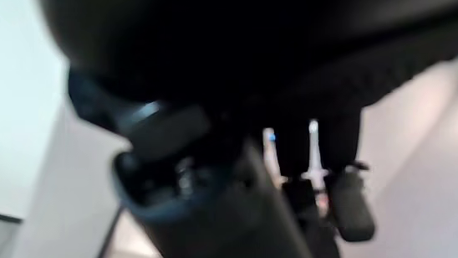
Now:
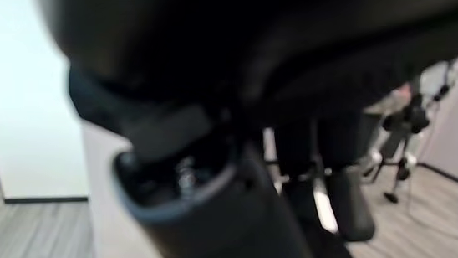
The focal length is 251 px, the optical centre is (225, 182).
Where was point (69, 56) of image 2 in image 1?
on the gripper
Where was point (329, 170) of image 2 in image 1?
moved
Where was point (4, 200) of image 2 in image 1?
out of view
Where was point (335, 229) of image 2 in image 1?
on the gripper
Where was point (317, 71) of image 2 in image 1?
on the gripper
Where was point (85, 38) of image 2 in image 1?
on the gripper
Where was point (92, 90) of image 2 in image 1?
on the gripper
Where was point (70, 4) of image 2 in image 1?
on the gripper
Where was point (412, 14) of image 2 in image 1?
on the gripper
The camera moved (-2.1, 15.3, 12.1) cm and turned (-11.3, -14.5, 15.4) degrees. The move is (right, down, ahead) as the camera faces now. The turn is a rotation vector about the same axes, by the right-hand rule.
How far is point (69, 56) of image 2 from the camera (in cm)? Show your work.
Match in image 1: it moves with the camera, so can't triangulate
Depth ≈ 5.2 cm
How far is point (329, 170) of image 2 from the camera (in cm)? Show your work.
Match in image 1: it moved, so can't triangulate
Depth ≈ 12.0 cm
